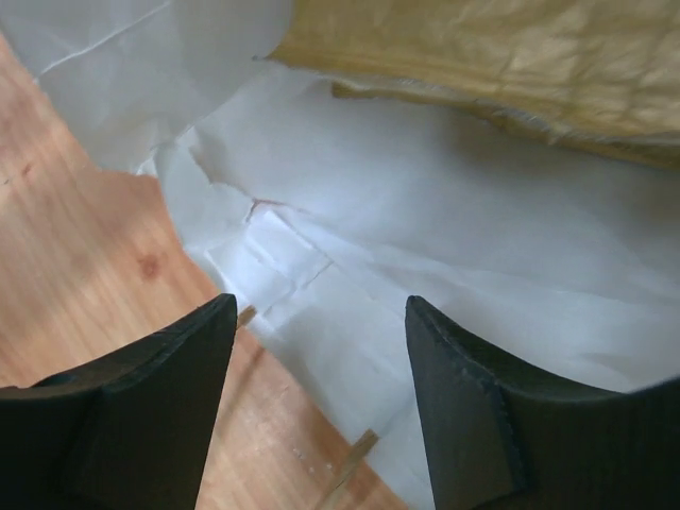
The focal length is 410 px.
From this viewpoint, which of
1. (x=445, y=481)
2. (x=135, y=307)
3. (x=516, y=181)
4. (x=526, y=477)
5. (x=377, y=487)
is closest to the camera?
(x=526, y=477)

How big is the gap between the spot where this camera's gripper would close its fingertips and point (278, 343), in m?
0.057

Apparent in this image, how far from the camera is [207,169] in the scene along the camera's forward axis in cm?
23.7

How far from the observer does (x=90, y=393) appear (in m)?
0.064

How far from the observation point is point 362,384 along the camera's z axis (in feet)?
0.597

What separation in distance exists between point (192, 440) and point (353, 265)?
0.114m

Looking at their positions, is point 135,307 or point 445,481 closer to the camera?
point 445,481

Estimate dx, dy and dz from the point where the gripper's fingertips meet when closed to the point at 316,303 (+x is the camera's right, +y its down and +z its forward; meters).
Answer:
(-0.004, 0.005, 0.050)

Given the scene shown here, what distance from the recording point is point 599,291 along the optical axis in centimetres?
17.4

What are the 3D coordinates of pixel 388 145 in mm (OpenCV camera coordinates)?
(27, -57, 220)

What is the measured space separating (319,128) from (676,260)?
0.180m

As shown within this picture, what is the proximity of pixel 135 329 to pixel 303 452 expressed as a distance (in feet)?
0.357

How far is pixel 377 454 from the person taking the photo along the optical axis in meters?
0.171

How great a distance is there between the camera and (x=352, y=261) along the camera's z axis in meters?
0.202

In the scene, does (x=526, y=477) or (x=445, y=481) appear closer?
(x=526, y=477)

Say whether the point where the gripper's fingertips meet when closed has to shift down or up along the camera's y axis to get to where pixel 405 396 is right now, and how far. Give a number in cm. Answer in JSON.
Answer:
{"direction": "down", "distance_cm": 4.2}

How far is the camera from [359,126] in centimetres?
22.8

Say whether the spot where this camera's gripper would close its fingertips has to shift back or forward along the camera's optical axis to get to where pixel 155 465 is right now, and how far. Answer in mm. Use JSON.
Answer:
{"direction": "back", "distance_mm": 65}

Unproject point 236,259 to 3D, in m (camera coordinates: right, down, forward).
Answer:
(-0.053, 0.004, 0.217)

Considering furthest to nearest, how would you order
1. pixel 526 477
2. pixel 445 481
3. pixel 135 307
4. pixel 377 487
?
pixel 135 307
pixel 377 487
pixel 445 481
pixel 526 477

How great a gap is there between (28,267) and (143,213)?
0.262ft

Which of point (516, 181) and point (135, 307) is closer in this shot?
point (516, 181)

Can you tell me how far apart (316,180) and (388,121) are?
2.00 inches

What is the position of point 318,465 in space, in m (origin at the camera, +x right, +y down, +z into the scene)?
(-0.008, 0.091, 0.175)

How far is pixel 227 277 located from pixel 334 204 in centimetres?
6.7

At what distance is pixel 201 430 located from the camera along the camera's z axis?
112 mm

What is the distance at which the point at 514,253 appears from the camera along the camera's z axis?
187 mm
